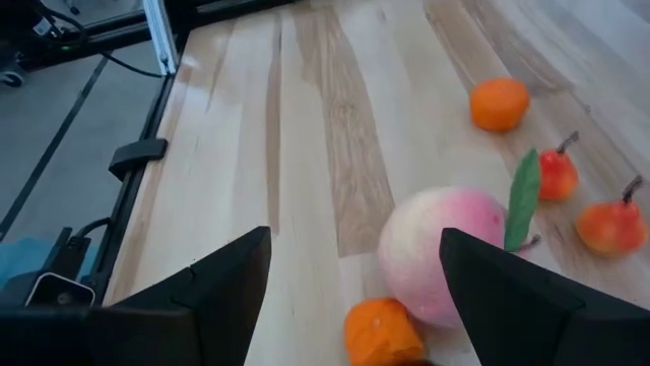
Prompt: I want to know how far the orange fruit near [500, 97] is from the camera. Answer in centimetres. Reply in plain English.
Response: Around 24.9 centimeters.

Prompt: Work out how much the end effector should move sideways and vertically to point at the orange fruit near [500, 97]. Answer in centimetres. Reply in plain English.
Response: Just 12.0 centimeters right and 3.1 centimeters up.

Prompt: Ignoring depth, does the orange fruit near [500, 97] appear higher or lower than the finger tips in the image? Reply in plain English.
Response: The orange fruit near [500, 97] is higher in the image.

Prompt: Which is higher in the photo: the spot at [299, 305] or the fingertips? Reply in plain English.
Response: In the photo, the fingertips appear higher than the spot at [299, 305].

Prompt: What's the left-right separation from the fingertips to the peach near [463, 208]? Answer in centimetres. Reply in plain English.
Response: I'd say 5.6 centimeters right.

